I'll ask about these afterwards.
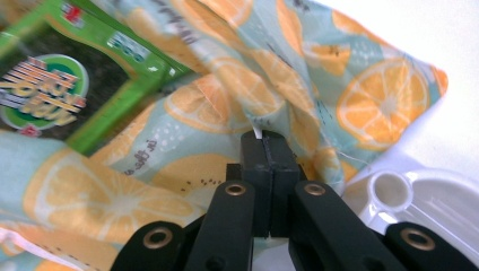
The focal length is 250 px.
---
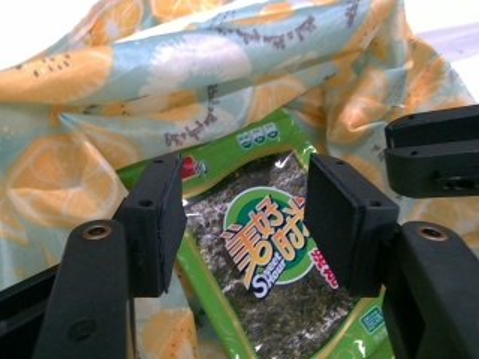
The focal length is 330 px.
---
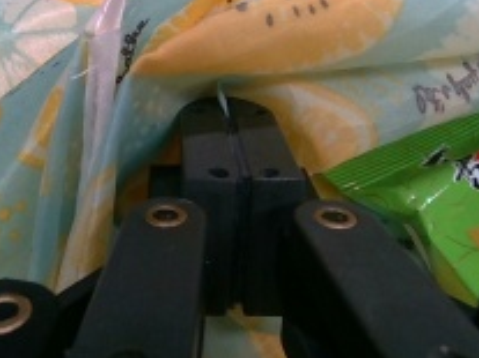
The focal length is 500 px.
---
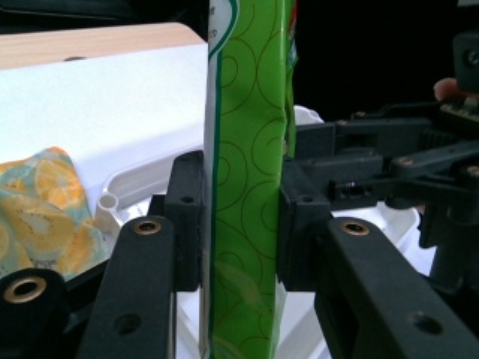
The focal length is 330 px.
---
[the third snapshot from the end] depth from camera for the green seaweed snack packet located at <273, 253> 161 mm.
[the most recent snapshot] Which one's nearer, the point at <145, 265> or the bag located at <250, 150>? The point at <145, 265>.
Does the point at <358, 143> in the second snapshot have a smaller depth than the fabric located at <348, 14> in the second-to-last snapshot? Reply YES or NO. NO.
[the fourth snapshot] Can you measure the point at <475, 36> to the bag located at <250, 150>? 139 mm.
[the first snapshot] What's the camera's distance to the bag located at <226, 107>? 110 mm.
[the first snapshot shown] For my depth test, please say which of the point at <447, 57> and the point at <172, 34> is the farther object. The point at <447, 57>.
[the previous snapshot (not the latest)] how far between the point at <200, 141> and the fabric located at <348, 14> 35 mm.
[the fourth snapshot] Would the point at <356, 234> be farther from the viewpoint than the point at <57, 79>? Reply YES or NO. NO.
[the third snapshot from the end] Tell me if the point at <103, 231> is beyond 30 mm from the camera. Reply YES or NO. YES.
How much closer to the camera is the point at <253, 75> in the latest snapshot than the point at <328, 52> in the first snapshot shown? 49 mm.
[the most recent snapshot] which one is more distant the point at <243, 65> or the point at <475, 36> The point at <475, 36>.
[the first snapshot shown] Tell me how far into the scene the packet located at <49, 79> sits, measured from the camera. 147 mm.
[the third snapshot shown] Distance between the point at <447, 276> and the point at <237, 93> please 58 mm.
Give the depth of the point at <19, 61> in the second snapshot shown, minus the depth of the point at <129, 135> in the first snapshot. 77 mm.
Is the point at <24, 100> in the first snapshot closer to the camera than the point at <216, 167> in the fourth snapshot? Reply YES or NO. NO.
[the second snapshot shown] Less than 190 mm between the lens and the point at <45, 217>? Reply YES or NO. YES.
